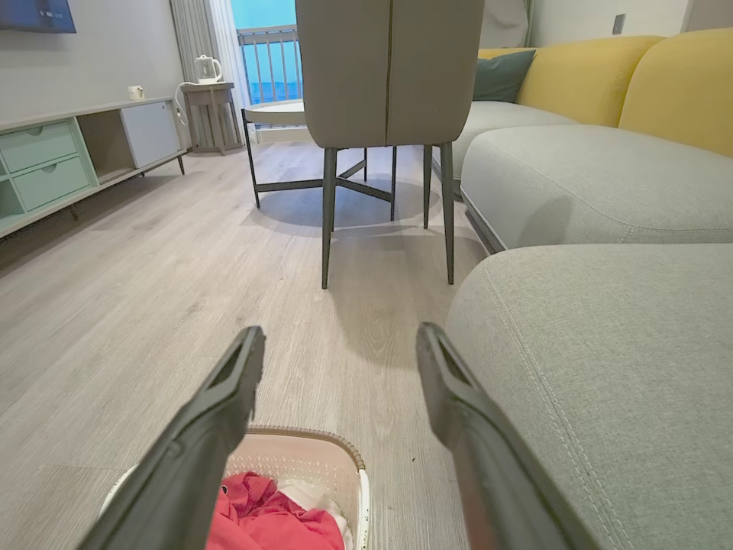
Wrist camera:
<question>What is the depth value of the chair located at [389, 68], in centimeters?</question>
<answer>The chair located at [389, 68] sits about 86.6 cm away.</answer>
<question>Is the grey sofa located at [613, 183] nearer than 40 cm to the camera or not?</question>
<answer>no</answer>
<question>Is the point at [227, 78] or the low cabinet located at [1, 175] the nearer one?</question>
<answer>I'd say the low cabinet located at [1, 175].</answer>
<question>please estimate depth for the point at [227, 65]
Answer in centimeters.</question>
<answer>333.5 cm from the camera.</answer>
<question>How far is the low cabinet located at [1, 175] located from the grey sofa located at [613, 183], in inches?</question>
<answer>Roughly 77.1 in.</answer>
